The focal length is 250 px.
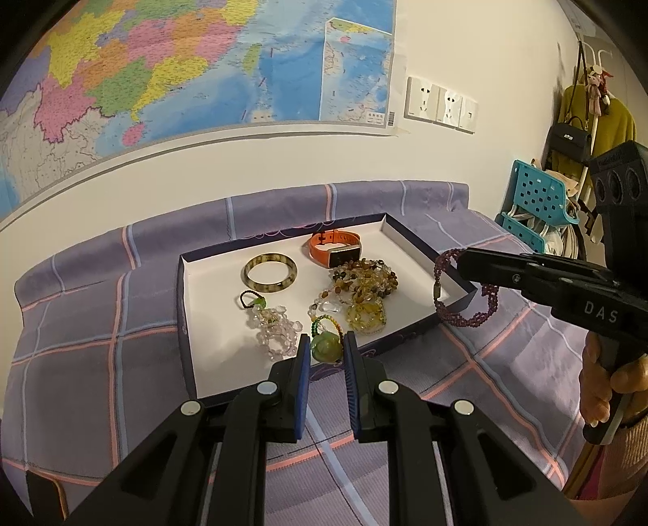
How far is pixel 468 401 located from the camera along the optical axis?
66 millimetres

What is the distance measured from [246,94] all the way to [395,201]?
34.3 centimetres

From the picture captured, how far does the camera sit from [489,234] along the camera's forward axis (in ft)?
1.364

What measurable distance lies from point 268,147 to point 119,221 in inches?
10.37

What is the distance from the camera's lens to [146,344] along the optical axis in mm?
194

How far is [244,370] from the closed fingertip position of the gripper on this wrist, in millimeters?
101

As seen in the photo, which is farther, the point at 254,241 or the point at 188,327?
the point at 254,241

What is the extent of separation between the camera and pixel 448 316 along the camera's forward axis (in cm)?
16.1

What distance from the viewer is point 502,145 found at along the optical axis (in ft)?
1.782

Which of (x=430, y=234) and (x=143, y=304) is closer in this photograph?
(x=143, y=304)

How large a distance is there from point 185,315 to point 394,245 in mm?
290

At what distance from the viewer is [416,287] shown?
11.34 inches

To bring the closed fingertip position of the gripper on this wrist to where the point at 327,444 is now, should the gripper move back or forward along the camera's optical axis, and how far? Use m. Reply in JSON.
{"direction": "forward", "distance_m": 0.023}

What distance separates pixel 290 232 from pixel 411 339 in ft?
0.642

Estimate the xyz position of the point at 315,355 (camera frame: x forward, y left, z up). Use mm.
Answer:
(129, 5, -41)

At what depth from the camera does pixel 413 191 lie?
18.93 inches

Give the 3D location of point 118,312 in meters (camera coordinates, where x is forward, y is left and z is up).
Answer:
(0.215, 0.242, -0.039)

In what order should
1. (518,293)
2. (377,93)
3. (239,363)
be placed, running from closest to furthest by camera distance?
(239,363) → (518,293) → (377,93)

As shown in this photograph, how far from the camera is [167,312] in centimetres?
22.8

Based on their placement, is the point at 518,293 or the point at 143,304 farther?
the point at 518,293

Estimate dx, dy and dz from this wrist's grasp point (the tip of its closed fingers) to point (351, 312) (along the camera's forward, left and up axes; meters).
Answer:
(0.118, -0.027, 0.002)

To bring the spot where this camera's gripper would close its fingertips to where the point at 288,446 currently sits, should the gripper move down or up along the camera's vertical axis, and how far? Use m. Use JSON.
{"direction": "down", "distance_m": 0.086}

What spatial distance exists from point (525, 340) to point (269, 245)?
34.8cm

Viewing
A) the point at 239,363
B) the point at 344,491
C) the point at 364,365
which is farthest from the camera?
the point at 239,363

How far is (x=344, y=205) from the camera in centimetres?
42.7

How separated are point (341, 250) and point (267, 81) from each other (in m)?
0.266

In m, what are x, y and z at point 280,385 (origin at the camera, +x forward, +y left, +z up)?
(0.084, 0.016, -0.039)
